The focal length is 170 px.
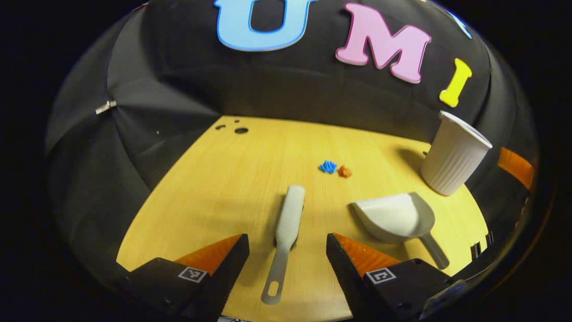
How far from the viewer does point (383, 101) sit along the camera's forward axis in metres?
0.523

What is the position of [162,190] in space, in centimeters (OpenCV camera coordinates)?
(-30.8, 8.4, 32.1)

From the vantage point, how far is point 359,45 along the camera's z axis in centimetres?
37.4

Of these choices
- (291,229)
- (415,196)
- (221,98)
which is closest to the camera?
(291,229)

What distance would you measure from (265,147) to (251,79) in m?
0.290

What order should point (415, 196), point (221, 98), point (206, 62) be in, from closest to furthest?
point (415, 196)
point (206, 62)
point (221, 98)

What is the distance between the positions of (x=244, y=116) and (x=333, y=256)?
0.654 m

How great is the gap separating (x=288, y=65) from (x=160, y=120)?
0.569 meters

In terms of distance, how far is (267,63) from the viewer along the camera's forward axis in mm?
464

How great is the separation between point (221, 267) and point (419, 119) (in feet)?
2.790

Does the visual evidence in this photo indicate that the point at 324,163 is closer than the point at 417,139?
Yes

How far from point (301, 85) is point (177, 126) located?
553mm

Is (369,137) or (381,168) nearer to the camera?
(381,168)

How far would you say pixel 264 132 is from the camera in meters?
0.599

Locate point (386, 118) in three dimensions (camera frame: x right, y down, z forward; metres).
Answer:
(0.424, -0.204, 0.586)

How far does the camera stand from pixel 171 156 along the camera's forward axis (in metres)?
0.624

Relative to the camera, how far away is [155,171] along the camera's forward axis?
573 mm

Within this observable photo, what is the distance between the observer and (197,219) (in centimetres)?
27.8

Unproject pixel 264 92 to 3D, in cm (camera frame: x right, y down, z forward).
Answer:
(-8.1, -28.8, 56.3)

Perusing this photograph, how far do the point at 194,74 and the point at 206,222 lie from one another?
0.584m

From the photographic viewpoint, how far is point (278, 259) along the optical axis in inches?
7.17

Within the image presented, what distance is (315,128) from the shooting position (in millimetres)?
660

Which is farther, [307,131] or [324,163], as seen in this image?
[307,131]
